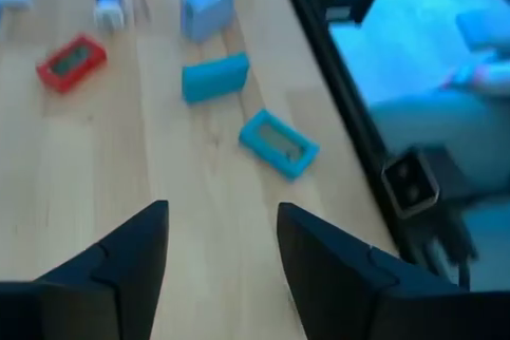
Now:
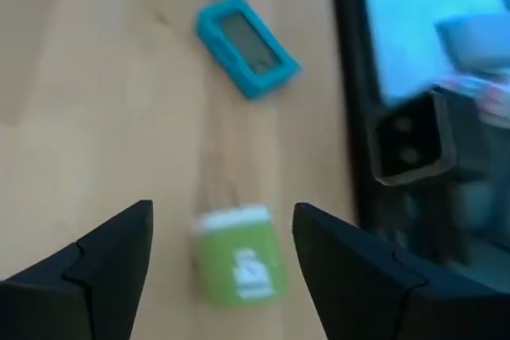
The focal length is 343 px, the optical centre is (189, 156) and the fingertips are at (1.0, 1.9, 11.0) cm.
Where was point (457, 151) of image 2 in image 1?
[439, 185]
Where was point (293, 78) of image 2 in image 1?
[317, 156]
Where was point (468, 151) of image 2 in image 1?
[450, 182]
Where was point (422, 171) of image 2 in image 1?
[425, 203]
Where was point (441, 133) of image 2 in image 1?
[427, 175]
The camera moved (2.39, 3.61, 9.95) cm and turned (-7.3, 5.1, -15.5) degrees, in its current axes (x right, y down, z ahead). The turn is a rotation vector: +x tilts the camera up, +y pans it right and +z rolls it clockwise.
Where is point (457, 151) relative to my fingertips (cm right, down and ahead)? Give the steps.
Same point in image 1: (439, 185)
Lens distortion: small
With the camera's turn undone = (439, 185) rotated by (7.3, -5.1, 15.5) degrees = (383, 199)
Parallax in x = 383 − 457 = -74 px
Pixels from centre = 383 − 189 = 194 px
Depth = (focal length × move right − pixels from centre × move ahead) ÷ parallax = (343 × 2.39 − 194 × 9.95) ÷ (-74) = (819.77 − 1930.3) ÷ (-74) = -1110.53 ÷ (-74) = 15.0 cm
Right of the camera ≈ 11.9 cm
Down from the camera ≈ -0.2 cm
From the fingertips = (right, down, depth) − fingertips = (11.9, -0.2, 15.0) − (1.0, 1.9, 11.0) = (10.9, -2.1, 4.0) cm
If I closed now, would that point be between the fingertips? no
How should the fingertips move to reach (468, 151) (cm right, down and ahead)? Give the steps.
Same point in image 1: (450, 182)
Lens distortion: small
With the camera's turn undone = (450, 182) rotated by (7.3, -5.1, 15.5) degrees = (393, 199)
Parallax in x = 393 − 468 = -75 px
Pixels from centre = 393 − 189 = 204 px
Depth = (focal length × move right − pixels from centre × move ahead) ÷ parallax = (343 × 2.39 − 204 × 9.95) ÷ (-75) = (819.77 − 2029.8) ÷ (-75) = -1210.03 ÷ (-75) = 16.1 cm
Right of the camera ≈ 13.3 cm
Down from the camera ≈ -0.2 cm
From the fingertips = (right, down, depth) − fingertips = (13.3, -0.2, 16.1) − (1.0, 1.9, 11.0) = (12.3, -2.1, 5.1) cm
If I closed now, would that point be between the fingertips? no
